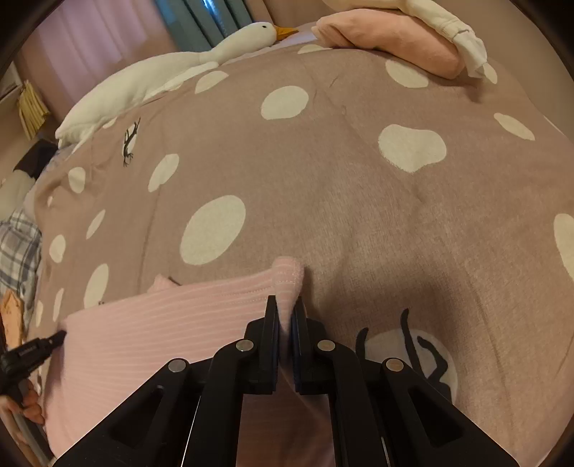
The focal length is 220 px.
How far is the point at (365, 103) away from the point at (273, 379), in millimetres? 274
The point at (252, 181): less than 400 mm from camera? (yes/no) yes
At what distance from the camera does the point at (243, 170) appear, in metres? 0.210
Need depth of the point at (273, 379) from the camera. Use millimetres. 67
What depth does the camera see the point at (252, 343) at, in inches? 3.2
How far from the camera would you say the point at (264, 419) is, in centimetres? 8.8
